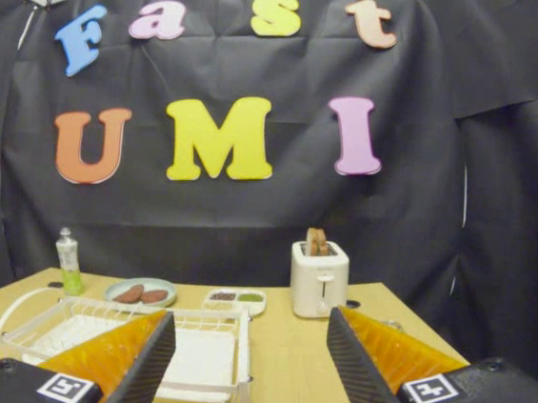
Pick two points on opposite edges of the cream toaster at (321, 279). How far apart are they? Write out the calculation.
Real span ≈ 12.7 cm
Opposite edges: (290, 279), (348, 279)
Apparent span = 348 − 290 = 58 px
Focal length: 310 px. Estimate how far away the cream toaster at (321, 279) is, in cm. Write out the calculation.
Distance from the camera = focal length × real span / apparent span = 310 × 12.7 / 58 = 67.9 cm
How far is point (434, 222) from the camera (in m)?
0.976
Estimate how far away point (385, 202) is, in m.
1.005
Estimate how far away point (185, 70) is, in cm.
98.7
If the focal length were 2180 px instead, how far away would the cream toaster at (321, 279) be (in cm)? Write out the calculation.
Distance from the camera = focal length × real span / apparent span = 2180 × 12.7 / 58 = 477.3 cm
